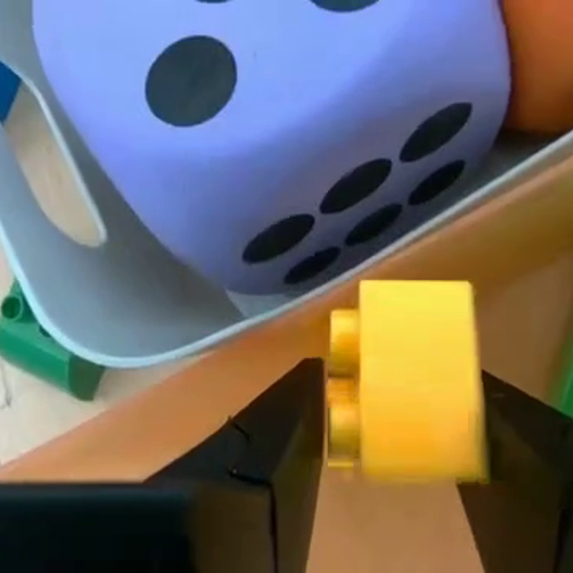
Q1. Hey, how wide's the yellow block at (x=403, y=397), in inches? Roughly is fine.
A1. about 1 inch

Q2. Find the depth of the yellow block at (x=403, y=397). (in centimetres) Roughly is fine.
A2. about 8 centimetres

